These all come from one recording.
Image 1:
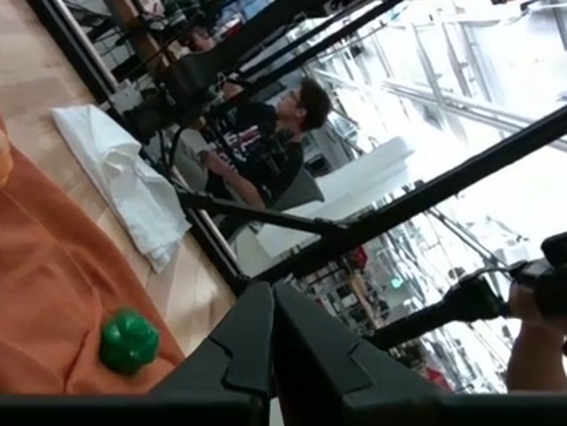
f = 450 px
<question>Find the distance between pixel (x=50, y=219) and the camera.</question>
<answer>Its depth is about 1.2 ft.</answer>
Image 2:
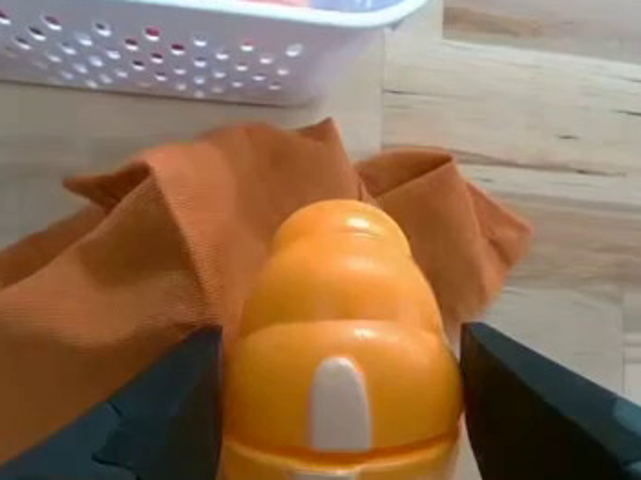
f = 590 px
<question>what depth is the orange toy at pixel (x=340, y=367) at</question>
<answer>0.3 ft from the camera.</answer>
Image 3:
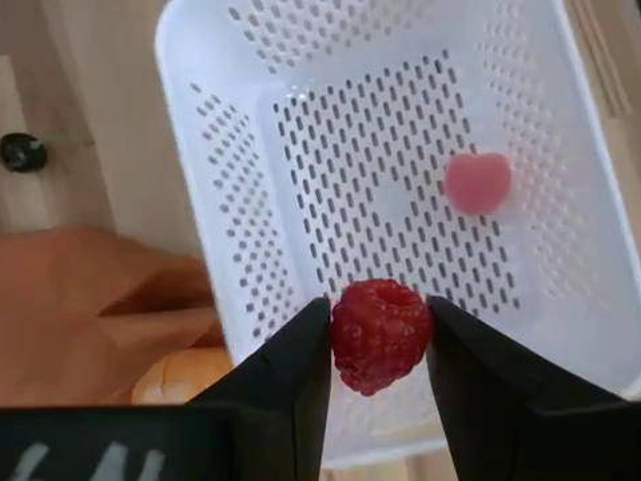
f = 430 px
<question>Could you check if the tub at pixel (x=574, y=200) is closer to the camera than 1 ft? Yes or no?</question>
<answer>yes</answer>
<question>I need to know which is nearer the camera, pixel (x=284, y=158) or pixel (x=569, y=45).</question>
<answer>Pixel (x=569, y=45) is the nearer one.</answer>
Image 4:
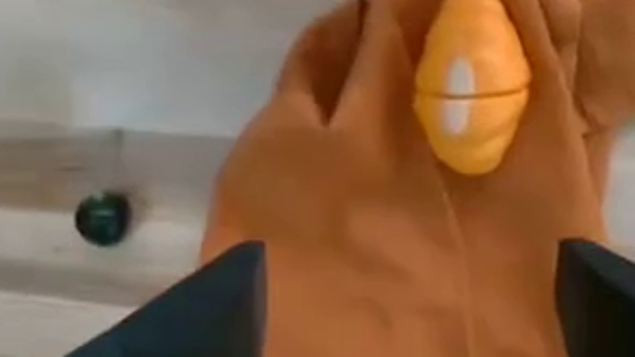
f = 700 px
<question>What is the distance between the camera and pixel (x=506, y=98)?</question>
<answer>Maybe 0.9 ft.</answer>
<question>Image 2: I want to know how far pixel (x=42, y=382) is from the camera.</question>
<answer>Maybe 0.5 ft.</answer>
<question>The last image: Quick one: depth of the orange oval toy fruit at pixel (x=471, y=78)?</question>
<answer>Roughly 0.8 ft from the viewpoint.</answer>
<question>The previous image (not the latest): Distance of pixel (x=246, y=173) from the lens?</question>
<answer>The depth is 0.7 ft.</answer>
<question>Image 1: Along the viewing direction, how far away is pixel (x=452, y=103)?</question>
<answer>14.0 ft, roughly.</answer>
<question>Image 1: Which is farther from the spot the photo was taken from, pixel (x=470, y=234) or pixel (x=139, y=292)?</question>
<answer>Farther: pixel (x=470, y=234)</answer>
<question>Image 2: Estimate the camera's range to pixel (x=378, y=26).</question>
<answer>It's 0.4 ft away.</answer>
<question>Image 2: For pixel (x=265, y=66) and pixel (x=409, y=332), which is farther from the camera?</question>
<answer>Pixel (x=265, y=66) is the farther one.</answer>
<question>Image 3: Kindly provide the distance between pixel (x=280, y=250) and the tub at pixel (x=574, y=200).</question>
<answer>Roughly 0.5 ft in a straight line.</answer>
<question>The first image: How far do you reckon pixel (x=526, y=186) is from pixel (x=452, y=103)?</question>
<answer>3.2 ft</answer>
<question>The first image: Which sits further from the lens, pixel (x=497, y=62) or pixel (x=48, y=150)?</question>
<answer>Pixel (x=497, y=62) is the farther one.</answer>
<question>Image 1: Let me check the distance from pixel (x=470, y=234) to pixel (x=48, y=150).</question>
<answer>Best guess: 14.3 ft.</answer>
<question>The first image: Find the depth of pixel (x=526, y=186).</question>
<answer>Depth: 13.1 ft.</answer>
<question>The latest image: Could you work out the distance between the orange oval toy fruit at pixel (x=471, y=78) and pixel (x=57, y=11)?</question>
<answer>I get 0.6 ft.</answer>
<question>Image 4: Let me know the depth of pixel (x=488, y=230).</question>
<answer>The depth is 1.0 ft.</answer>
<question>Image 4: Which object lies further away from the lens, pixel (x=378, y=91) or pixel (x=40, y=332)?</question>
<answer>Pixel (x=40, y=332) is farther.</answer>
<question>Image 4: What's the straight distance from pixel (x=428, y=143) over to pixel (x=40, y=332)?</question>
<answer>Just about 0.7 ft.</answer>
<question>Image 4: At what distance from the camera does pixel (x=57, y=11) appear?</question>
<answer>Estimated at 1.1 ft.</answer>
